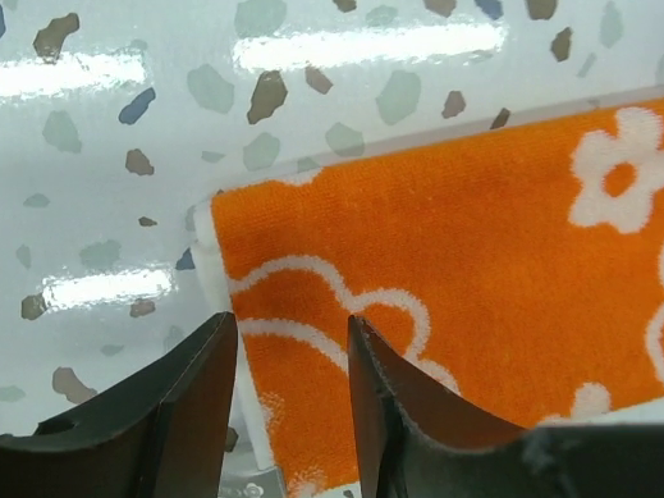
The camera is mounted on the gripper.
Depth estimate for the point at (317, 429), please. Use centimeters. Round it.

about 19 centimeters

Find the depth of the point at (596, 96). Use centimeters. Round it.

about 20 centimeters

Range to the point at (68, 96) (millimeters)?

about 169 millimeters

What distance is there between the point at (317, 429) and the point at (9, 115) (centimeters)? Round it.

about 16 centimeters

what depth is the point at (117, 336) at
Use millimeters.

about 193 millimeters

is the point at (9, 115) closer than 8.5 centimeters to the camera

nope

